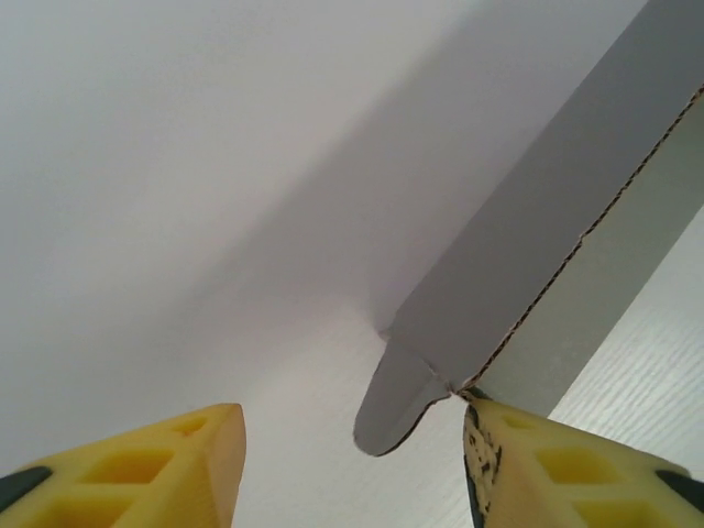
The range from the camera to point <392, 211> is 23.3 centimetres.
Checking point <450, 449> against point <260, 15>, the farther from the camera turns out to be point <260, 15>.
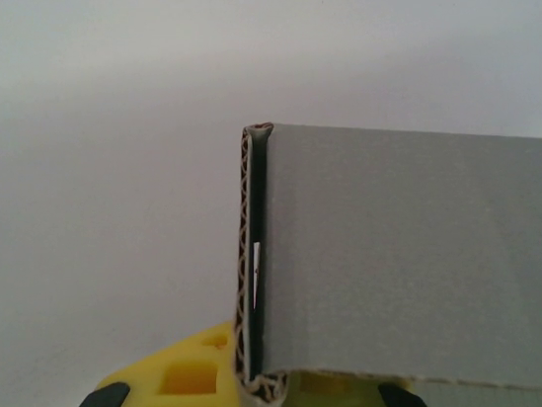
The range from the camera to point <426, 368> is 5.4 centimetres.
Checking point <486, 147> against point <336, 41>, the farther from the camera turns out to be point <336, 41>.
